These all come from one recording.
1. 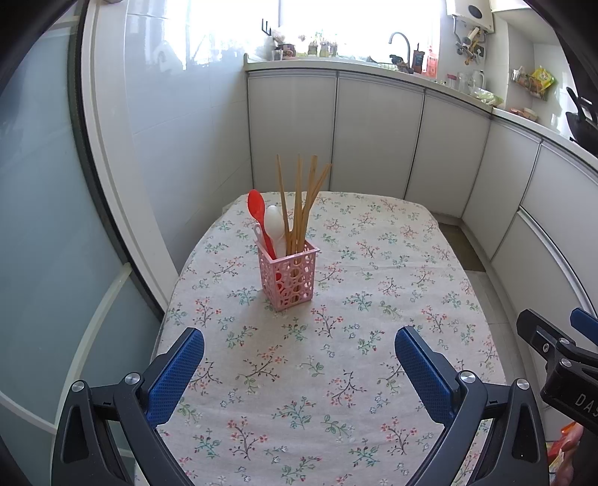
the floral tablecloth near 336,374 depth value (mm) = 299
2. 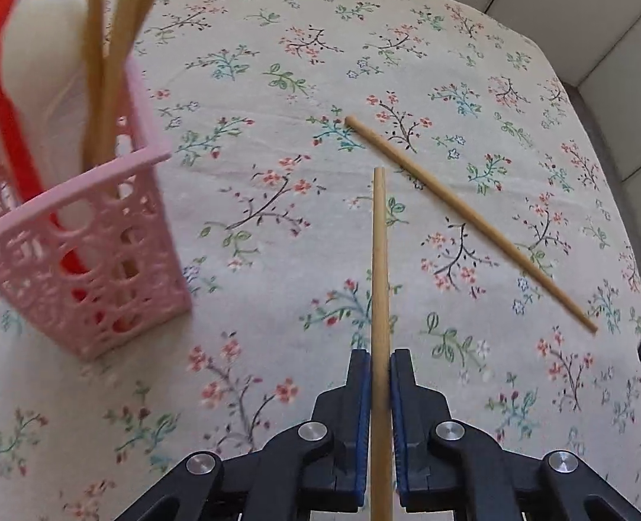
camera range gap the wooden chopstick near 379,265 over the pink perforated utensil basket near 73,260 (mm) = 42
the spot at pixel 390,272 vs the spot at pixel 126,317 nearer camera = spot at pixel 126,317
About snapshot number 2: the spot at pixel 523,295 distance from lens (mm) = 211
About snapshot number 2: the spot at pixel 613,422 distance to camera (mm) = 183
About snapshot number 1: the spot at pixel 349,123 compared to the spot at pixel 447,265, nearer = spot at pixel 447,265
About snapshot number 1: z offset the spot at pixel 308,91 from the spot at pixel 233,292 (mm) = 410
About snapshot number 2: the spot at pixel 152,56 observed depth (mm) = 243
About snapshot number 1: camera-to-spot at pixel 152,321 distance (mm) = 343
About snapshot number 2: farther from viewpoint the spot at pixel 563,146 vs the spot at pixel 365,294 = spot at pixel 563,146
